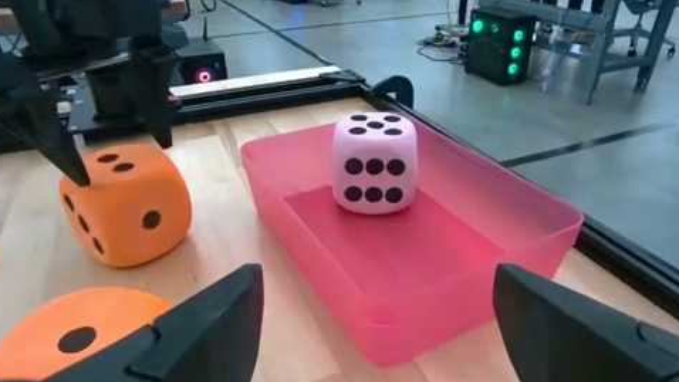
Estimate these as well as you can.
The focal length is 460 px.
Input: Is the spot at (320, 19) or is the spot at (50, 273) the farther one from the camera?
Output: the spot at (320, 19)
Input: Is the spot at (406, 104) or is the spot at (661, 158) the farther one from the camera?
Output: the spot at (661, 158)
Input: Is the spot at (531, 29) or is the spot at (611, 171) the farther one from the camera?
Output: the spot at (531, 29)
